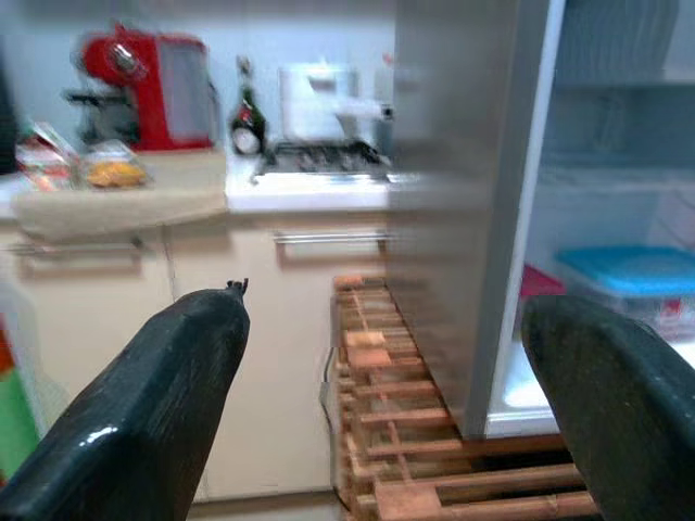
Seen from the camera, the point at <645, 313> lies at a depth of 49.0 centimetres.
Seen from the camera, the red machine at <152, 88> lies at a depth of 94.3 centimetres.
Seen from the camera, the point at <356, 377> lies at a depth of 55.4 centimetres.
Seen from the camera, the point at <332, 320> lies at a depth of 83.7 centimetres.
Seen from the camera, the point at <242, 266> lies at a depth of 78.0 centimetres.
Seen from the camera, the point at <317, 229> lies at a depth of 77.1 centimetres.
